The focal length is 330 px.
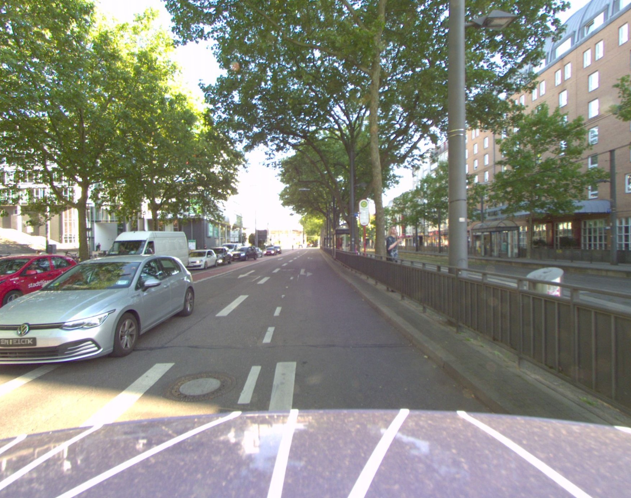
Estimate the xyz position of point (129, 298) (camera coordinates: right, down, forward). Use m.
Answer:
(-2.93, 0.77, 4.88)

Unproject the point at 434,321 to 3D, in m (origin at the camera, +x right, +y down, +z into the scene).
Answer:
(2.09, 1.30, 6.00)

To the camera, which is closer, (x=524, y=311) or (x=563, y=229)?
(x=524, y=311)

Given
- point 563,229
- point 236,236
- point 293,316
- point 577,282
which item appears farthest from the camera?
point 236,236

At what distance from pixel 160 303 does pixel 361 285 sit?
732cm

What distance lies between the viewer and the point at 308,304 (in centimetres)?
916

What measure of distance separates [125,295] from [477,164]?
209 feet

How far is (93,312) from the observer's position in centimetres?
426

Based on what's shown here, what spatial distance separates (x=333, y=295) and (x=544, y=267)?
51.0 ft

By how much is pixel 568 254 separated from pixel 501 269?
5.63 m

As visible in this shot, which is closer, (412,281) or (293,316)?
(412,281)

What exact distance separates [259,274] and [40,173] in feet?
54.3

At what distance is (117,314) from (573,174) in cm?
2832

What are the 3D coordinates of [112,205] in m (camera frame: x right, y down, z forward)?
(-20.27, -4.25, 30.82)

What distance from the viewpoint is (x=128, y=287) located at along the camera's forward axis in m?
5.56

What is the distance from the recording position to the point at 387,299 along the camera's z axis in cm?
879

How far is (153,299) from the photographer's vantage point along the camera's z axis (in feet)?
18.1

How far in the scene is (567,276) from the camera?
54.1 feet

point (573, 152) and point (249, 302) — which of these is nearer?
point (249, 302)

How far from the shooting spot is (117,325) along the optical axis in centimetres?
435

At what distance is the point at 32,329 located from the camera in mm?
3820

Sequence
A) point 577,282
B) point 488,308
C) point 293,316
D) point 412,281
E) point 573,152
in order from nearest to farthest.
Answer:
1. point 488,308
2. point 412,281
3. point 293,316
4. point 577,282
5. point 573,152

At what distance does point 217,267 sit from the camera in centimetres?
2585
